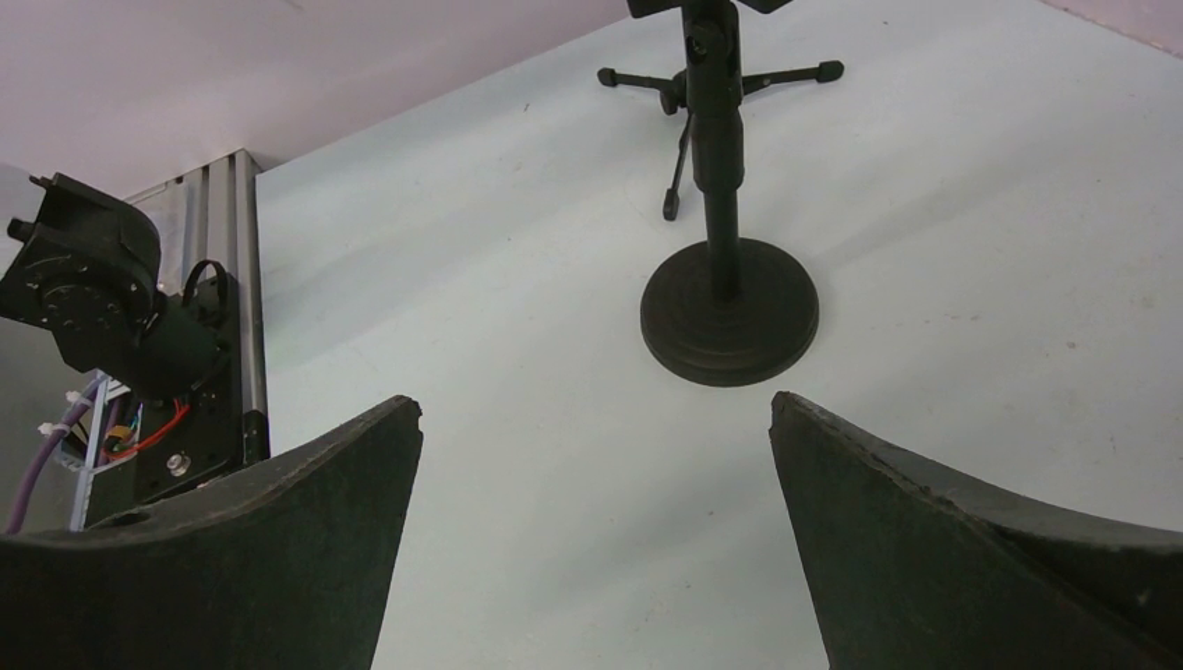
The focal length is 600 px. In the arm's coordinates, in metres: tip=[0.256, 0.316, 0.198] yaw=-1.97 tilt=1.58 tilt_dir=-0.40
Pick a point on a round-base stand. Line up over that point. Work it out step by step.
Round-base stand: pixel (728, 342)
Going straight down, the gripper lands at: (672, 611)
Error right in the picture ≈ 0.047 m
Error up in the picture ≈ 0.143 m
Picture right, in the arm's axes = (cos(yaw), sin(yaw)) = (cos(-1.97), sin(-1.97)) = (-0.389, -0.921)
Picture up, in the arm's axes = (-sin(yaw), cos(yaw)) = (0.921, -0.389)
Move = error right × picture right + error up × picture up = 0.047 × (-0.389, -0.921) + 0.143 × (0.921, -0.389) = (0.113, -0.099) m
Goal = tip + move = (0.256, 0.316) + (0.113, -0.099) = (0.369, 0.217) m
Distance to move = √(0.113² + (-0.099)²) = 0.150 m
Lined up before the move (within 0.02 m)? 0.150 ≥ 0.02, so no
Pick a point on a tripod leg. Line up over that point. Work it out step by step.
Tripod leg: pixel (671, 203)
Going straight down, the gripper lands at: (672, 611)
Error right in the picture ≈ 0.024 m
Error up in the picture ≈ 0.276 m
Picture right, in the arm's axes = (cos(yaw), sin(yaw)) = (cos(-1.97), sin(-1.97)) = (-0.389, -0.921)
Picture up, in the arm's axes = (-sin(yaw), cos(yaw)) = (0.921, -0.389)
Move = error right × picture right + error up × picture up = 0.024 × (-0.389, -0.921) + 0.276 × (0.921, -0.389) = (0.245, -0.129) m
Goal = tip + move = (0.256, 0.316) + (0.245, -0.129) = (0.501, 0.187) m
Distance to move = √(0.245² + (-0.129)²) = 0.277 m
Lined up before the move (within 0.02 m)? 0.277 ≥ 0.02, so no
